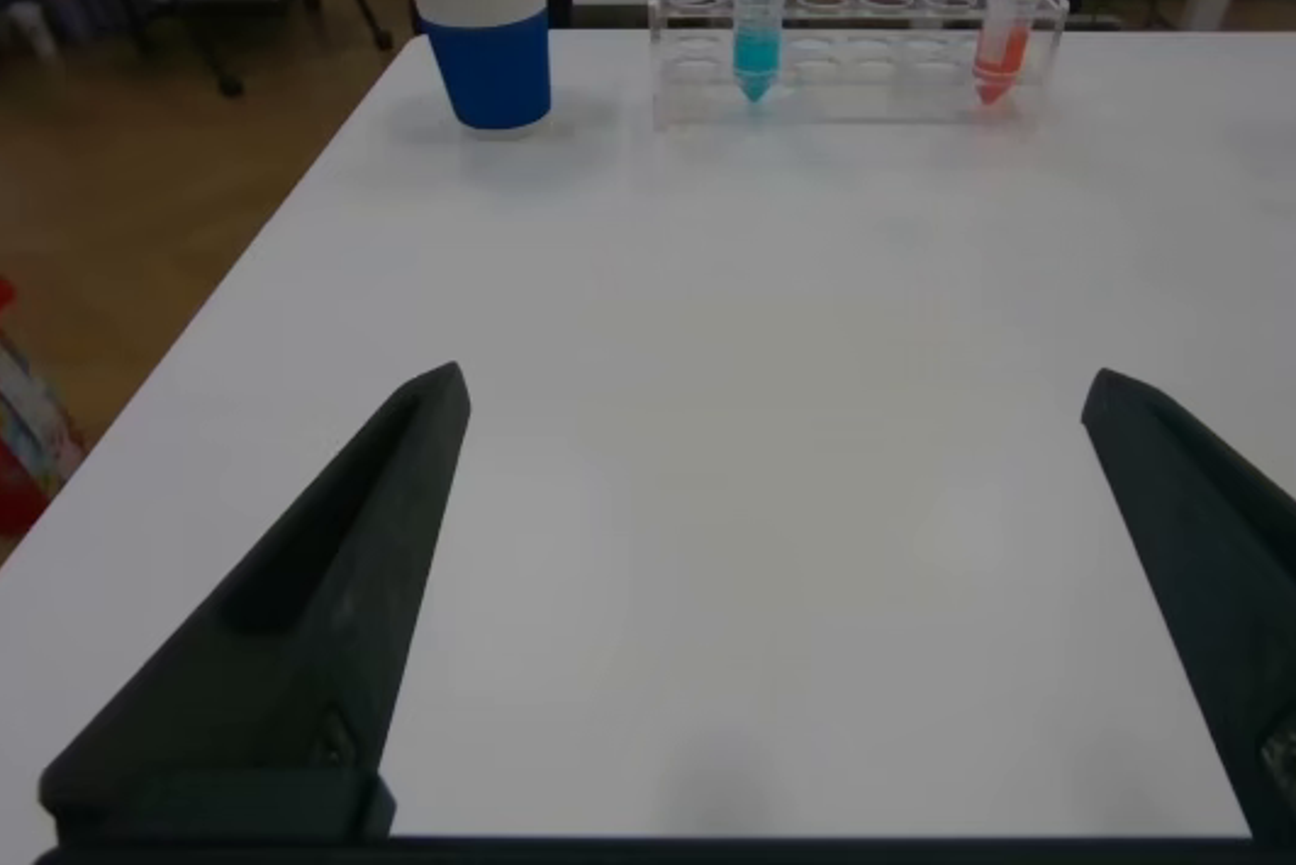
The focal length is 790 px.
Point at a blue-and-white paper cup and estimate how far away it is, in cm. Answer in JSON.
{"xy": [488, 23], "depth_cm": 42.3}
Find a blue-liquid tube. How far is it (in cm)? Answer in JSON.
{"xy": [753, 62], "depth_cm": 46.1}
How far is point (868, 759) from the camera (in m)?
0.222
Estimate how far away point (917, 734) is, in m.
0.226
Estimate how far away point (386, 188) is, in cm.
43.5
